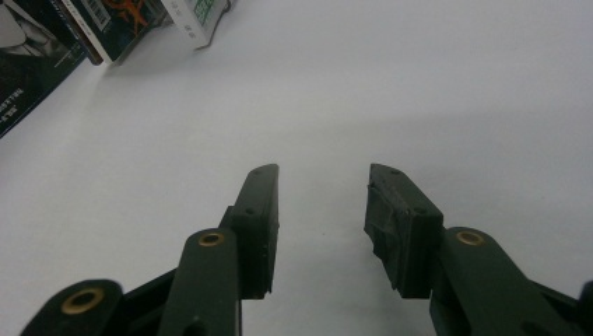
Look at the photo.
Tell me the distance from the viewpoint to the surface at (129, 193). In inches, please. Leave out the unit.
7.2

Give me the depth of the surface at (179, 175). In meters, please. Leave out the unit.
0.178

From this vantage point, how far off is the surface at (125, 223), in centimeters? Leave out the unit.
17.2

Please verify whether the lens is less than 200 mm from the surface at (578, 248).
yes

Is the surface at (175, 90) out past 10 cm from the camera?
yes

